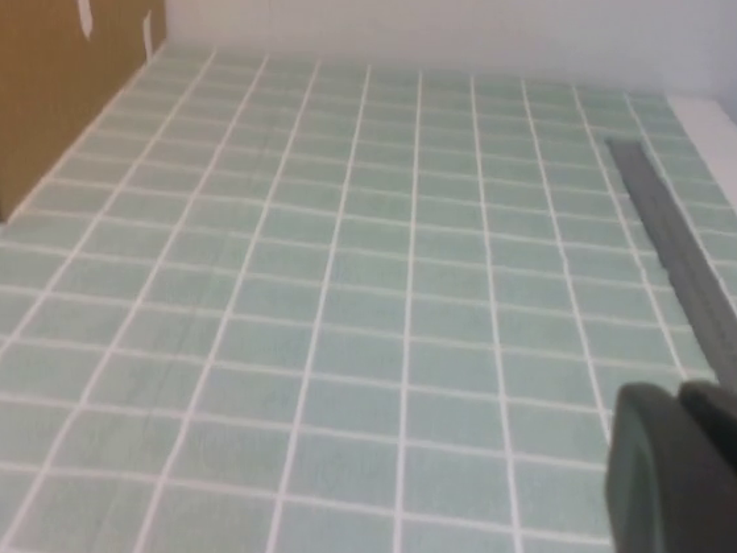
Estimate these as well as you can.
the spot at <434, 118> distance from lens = 68 centimeters.
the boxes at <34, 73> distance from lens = 49 centimeters.
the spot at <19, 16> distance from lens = 46 centimeters.
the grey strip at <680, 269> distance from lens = 51 centimeters.
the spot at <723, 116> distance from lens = 74 centimeters.
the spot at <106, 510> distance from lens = 31 centimeters.
